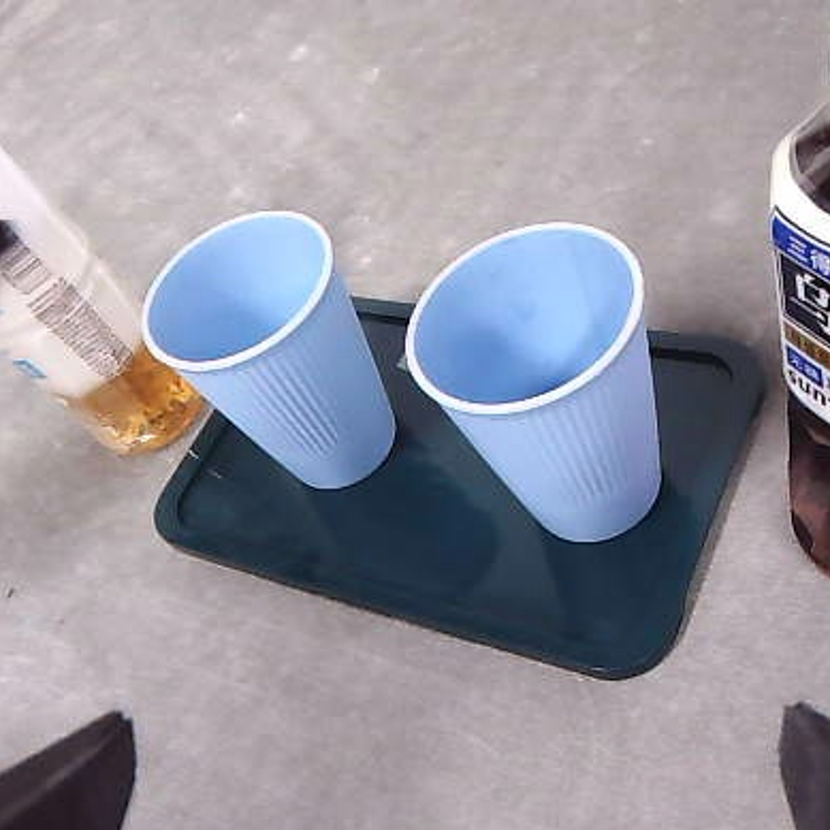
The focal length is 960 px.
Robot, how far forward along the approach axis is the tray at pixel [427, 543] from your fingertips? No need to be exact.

11in

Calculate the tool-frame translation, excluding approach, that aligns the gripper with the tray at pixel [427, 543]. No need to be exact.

1in to the left / 4in down

